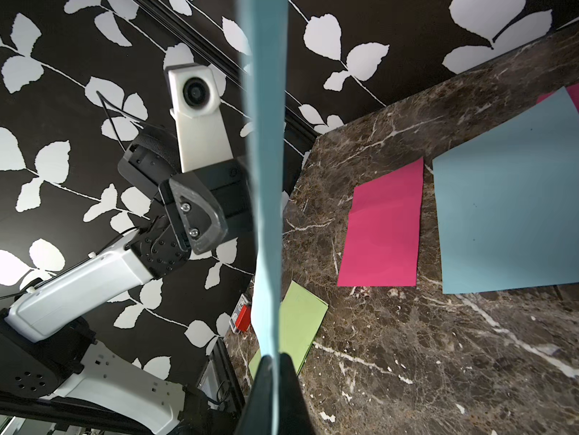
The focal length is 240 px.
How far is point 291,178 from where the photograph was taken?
864 mm

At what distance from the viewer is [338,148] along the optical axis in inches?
27.13

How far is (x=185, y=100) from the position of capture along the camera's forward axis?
173 millimetres

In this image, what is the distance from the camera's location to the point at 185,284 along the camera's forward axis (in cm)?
73.3

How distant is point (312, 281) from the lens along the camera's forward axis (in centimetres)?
52.4

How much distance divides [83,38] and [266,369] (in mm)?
872

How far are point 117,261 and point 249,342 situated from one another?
0.437 meters

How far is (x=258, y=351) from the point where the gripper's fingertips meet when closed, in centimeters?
52.0

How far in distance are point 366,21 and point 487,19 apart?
0.182 m

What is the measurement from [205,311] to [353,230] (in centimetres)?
54.9

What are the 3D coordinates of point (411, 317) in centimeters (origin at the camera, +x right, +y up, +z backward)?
(15.6, -12.1, -32.6)

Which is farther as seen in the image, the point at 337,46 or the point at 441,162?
the point at 337,46

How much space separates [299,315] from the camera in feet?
1.649

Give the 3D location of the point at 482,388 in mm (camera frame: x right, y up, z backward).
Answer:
(183, -152, -243)

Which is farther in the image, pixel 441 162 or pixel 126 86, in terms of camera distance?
pixel 126 86

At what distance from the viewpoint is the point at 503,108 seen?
35.7 cm

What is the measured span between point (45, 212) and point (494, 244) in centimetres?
89.7

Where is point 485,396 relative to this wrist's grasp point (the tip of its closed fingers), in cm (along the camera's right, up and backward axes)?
(18.9, -10.4, -14.6)

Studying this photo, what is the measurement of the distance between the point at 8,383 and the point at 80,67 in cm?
66.4

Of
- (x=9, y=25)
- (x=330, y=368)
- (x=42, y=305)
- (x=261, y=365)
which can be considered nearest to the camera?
(x=261, y=365)

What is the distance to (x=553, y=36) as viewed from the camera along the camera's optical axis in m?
0.348

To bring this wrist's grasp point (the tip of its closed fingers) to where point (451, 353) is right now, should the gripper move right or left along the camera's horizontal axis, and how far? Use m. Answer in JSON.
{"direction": "right", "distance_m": 0.181}

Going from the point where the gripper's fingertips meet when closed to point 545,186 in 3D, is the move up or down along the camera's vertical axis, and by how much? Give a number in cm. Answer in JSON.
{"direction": "up", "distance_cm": 8.3}

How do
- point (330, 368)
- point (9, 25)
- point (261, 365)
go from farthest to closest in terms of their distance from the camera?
point (9, 25) → point (330, 368) → point (261, 365)

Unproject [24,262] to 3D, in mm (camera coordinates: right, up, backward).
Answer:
(-666, -105, -560)

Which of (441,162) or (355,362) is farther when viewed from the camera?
(441,162)

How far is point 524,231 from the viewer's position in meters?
0.274
